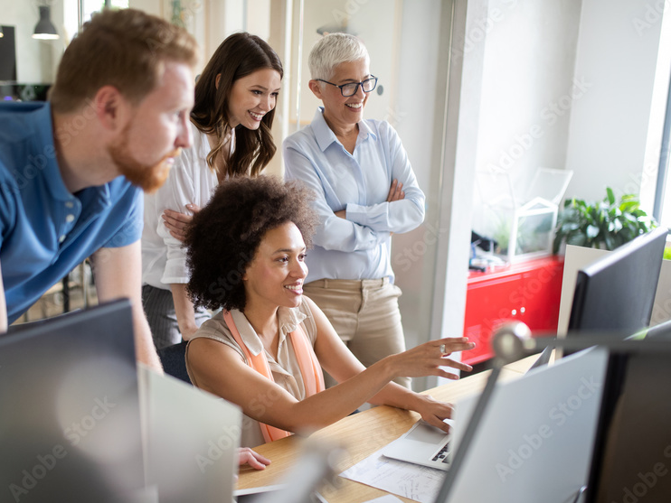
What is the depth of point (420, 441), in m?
1.61
